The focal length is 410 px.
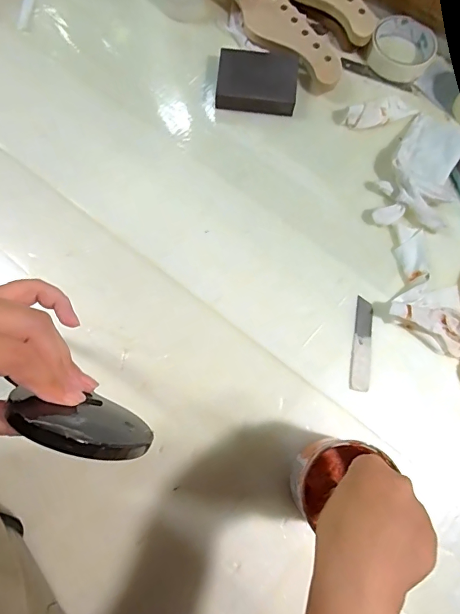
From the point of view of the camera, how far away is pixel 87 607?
14.84 inches

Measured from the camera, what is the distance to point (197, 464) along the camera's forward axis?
1.366ft

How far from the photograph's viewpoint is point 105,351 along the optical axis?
0.441 m

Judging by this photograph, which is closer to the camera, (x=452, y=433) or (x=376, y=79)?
(x=452, y=433)

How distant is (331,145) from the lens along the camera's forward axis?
1.685ft

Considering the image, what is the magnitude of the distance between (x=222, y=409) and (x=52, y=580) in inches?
8.62

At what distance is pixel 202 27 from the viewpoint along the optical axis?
0.557 meters

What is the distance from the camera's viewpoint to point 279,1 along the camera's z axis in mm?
537

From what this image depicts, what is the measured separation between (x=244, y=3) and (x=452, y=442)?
588mm

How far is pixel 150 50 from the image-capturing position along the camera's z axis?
54.9 cm

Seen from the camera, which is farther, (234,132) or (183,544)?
(234,132)

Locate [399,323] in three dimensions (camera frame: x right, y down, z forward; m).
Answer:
(0.186, 0.018, 0.452)

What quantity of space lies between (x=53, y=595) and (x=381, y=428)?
349mm

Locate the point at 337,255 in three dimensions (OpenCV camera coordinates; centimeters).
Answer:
(12.3, -5.9, 47.5)

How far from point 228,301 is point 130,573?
0.282 meters

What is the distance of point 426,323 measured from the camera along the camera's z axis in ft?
1.437

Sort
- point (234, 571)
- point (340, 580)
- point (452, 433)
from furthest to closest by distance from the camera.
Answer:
point (452, 433), point (234, 571), point (340, 580)

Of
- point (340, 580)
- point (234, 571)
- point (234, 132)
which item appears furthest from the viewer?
point (234, 132)

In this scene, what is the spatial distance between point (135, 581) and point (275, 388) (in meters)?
0.223

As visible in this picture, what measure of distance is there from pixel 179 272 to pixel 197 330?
0.071 metres

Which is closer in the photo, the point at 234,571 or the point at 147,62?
the point at 234,571

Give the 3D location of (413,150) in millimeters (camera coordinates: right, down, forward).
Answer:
(220, -187, 495)

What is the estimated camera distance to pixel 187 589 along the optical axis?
1.261 feet
